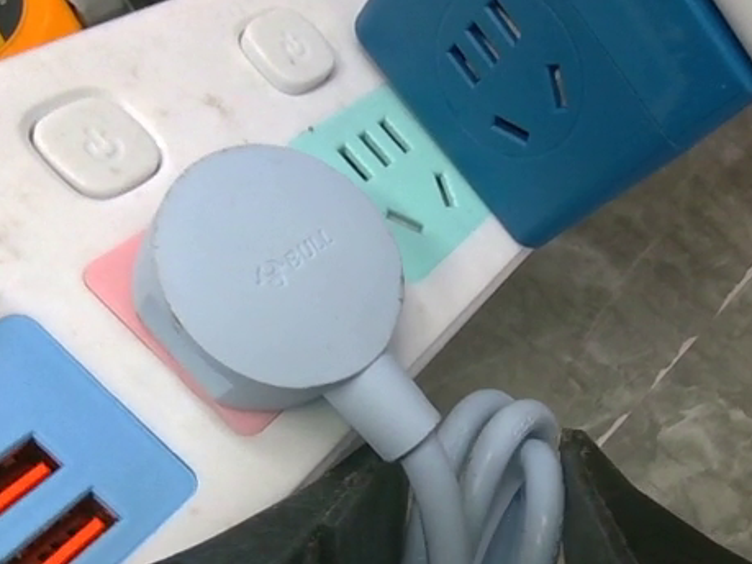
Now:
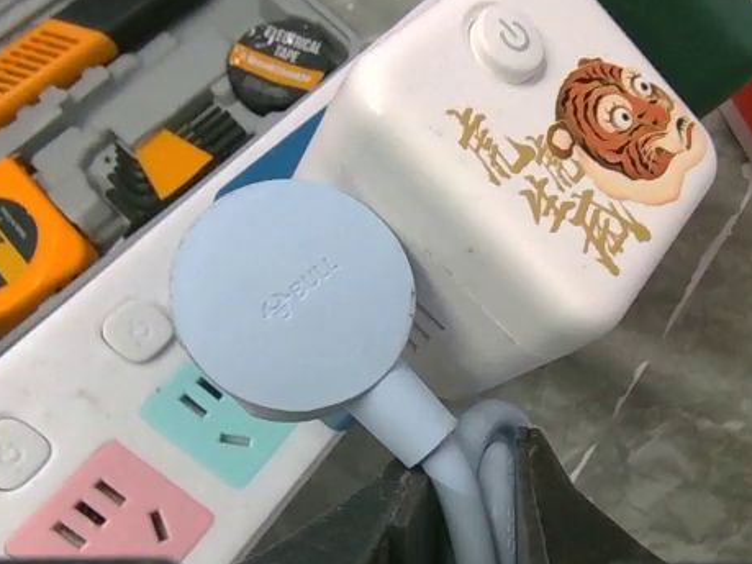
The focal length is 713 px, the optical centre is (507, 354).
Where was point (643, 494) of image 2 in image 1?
[665, 474]
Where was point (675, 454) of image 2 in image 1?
[704, 440]
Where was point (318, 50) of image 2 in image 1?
out of view
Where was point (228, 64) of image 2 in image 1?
out of view
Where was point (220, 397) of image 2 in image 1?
hidden
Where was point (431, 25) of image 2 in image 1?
out of view
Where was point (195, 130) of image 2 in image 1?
out of view
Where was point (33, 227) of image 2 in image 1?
out of view
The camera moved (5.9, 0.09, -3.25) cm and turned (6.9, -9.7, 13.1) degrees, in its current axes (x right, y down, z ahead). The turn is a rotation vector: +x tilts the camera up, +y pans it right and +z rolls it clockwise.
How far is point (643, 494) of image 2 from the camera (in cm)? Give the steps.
In image 1: (665, 474)
Lens distortion: small
Without the rotation = (665, 474) rotated by (-6.9, 9.7, -13.1) degrees = (839, 516)
Disparity in x = 839 − 643 = 196 px
Pixels from centre = 839 − 507 = 332 px
Depth = (focal length × move right − pixels from centre × move ahead) ÷ disparity = (713 × 5.9 − 332 × (-3.25)) ÷ 196 = (4206.7 − (-1079)) ÷ 196 = 5285.7 ÷ 196 = 27.0 cm
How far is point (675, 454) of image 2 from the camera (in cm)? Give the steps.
In image 1: (704, 440)
Lens distortion: small
Without the rotation = (704, 440) rotated by (-6.9, 9.7, -13.1) degrees = (872, 471)
Disparity in x = 872 − 675 = 197 px
Pixels from centre = 872 − 507 = 365 px
Depth = (focal length × move right − pixels from centre × move ahead) ÷ disparity = (713 × 5.9 − 365 × (-3.25)) ÷ 197 = (4206.7 − (-1186.25)) ÷ 197 = 5392.95 ÷ 197 = 27.4 cm
